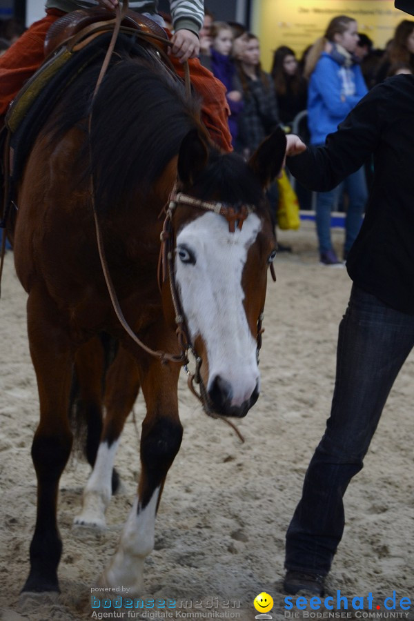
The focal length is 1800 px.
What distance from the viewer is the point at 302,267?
1859cm

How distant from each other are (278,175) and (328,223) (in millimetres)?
13320

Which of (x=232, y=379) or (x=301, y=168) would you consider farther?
(x=301, y=168)

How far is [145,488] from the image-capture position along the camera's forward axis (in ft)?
19.4

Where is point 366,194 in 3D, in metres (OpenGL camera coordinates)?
(1.60, 1.17, -18.09)

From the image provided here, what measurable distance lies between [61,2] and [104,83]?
153cm

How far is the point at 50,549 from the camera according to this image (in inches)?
239

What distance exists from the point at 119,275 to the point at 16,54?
1.68m

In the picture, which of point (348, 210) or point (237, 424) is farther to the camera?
point (348, 210)

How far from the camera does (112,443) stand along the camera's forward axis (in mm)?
7625

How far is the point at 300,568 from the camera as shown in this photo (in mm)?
6117

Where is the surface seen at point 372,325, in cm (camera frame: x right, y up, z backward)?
(54, -5, -592)

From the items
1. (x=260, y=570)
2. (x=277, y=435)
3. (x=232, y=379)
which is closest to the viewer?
(x=232, y=379)

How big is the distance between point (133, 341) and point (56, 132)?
2.50 ft

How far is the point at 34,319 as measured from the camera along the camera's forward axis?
6.14 metres

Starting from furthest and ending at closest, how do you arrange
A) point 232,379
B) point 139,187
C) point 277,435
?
point 277,435 → point 139,187 → point 232,379

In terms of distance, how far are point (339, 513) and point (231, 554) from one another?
0.67 m

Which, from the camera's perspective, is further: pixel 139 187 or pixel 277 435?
pixel 277 435

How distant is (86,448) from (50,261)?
7.12 ft

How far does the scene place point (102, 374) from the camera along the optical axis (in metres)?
7.96

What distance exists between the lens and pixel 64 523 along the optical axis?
24.0 ft

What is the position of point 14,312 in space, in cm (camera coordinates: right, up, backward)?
(-149, -1, -1388)

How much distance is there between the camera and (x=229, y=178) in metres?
4.98
